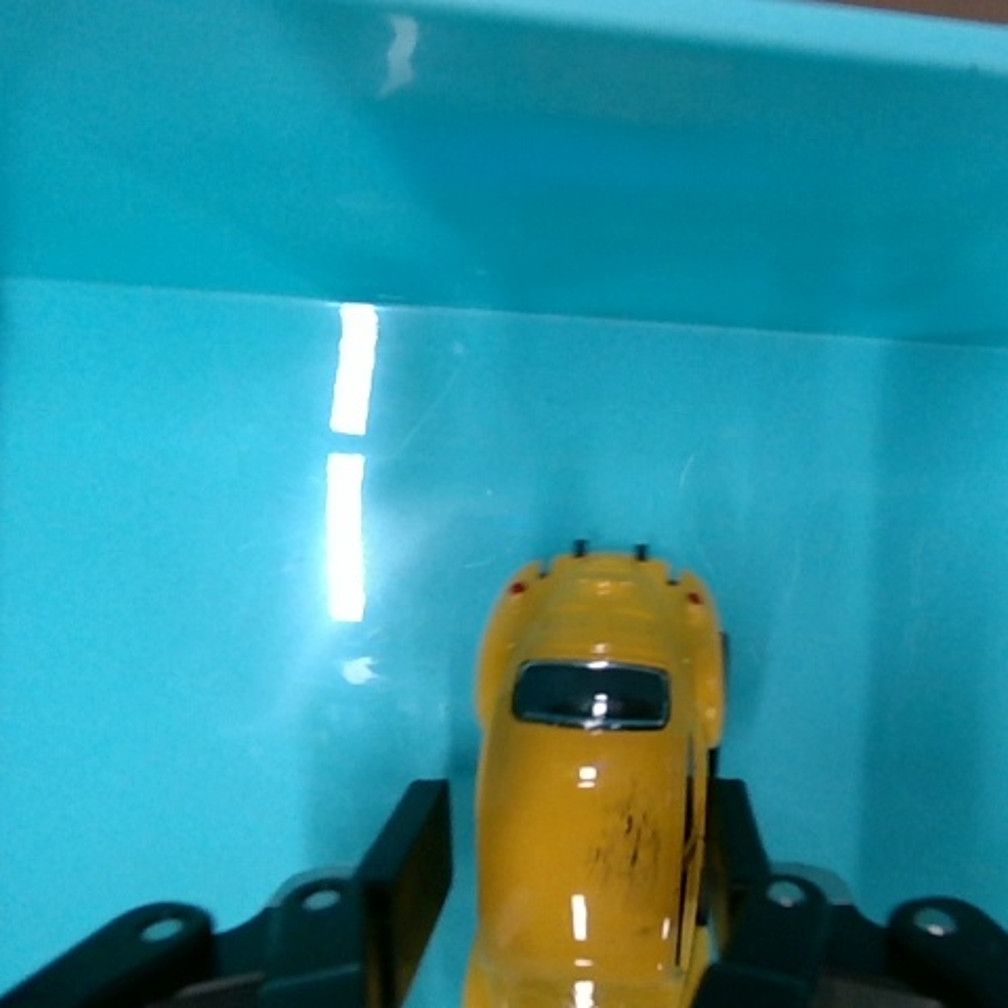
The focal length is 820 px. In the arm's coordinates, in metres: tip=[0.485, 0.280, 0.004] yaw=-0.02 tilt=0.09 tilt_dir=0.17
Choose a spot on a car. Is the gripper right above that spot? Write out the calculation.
Car: pixel (591, 738)
Where the gripper would land: (576, 820)
Gap right in the image ≈ 0.002 m
Gap up in the image ≈ 0.027 m
Image right, in the arm's axes = (cos(yaw), sin(yaw)) = (cos(-0.02), sin(-0.02)) = (1.000, -0.020)
Image up, in the arm's axes = (-sin(yaw), cos(yaw)) = (0.020, 1.000)
Move = gap right * image right + gap up * image up = 0.002 * (1.000, -0.020) + 0.027 * (0.020, 1.000) = (0.003, 0.027) m
Goal = tip + move = (0.485, 0.280) + (0.003, 0.027) = (0.488, 0.307) m
Distance to move = sqrt(0.003^2 + 0.027^2) = 0.027 m
Lined up (within 0.02 m)? 0.027 >= 0.02, so no
